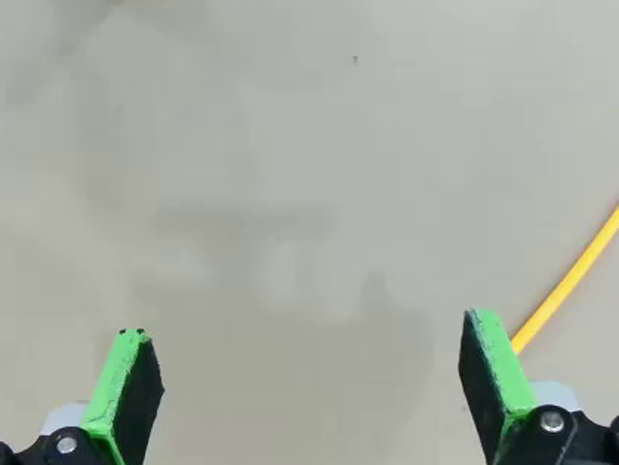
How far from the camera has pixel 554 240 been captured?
274 mm

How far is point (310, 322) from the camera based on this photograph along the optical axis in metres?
0.251

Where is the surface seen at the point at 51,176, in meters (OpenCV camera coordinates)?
(-0.123, -0.026, 0.234)

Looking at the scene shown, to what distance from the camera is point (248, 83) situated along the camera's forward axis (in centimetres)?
25.1

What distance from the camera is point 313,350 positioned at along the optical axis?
251mm

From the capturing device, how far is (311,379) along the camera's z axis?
0.250 m

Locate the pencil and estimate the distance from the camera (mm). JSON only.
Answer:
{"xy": [596, 245], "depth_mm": 275}

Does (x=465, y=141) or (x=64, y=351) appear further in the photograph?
(x=465, y=141)

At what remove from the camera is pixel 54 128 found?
23.5cm

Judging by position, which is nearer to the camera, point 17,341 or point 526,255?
point 17,341

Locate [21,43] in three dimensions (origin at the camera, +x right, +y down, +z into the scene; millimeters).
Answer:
(-146, -95, 233)

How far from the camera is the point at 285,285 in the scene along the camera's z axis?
0.250 m

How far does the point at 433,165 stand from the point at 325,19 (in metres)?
0.092

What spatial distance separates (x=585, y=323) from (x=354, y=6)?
217 mm

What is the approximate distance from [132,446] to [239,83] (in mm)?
186

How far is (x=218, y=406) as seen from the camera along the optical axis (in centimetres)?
24.3

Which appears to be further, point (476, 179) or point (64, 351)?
point (476, 179)

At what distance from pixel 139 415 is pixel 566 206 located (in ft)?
0.820
